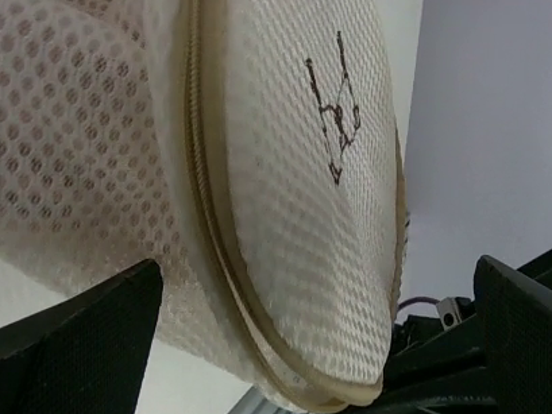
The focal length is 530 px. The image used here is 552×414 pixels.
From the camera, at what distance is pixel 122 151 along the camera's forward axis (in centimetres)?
13.4

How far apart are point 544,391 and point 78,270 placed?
11.6 centimetres

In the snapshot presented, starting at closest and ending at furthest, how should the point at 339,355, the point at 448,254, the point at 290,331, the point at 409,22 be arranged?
1. the point at 290,331
2. the point at 339,355
3. the point at 409,22
4. the point at 448,254

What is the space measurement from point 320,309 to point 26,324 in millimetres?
71

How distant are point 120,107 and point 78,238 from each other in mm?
37

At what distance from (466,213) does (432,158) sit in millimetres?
97

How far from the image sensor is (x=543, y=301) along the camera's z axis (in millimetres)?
102

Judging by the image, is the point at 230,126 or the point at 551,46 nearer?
the point at 230,126

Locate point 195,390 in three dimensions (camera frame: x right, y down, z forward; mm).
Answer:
(-50, 114, 335)

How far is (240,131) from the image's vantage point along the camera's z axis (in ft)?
0.374

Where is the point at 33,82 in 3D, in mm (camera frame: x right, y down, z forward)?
(-56, -29, 127)

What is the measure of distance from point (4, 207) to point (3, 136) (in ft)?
0.060

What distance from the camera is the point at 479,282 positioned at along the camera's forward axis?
0.138 m

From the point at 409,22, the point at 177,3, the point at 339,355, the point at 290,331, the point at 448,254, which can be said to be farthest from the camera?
the point at 448,254

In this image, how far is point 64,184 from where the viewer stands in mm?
136

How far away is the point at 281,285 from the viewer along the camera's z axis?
0.127m

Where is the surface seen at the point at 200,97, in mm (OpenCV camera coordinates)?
(-15, -22, 109)

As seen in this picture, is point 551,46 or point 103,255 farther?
point 551,46

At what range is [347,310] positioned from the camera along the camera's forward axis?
15.6cm

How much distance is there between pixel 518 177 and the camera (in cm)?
71.6

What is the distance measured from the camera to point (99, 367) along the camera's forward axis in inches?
4.37

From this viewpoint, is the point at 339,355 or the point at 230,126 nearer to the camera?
the point at 230,126

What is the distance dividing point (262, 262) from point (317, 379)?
4.0cm
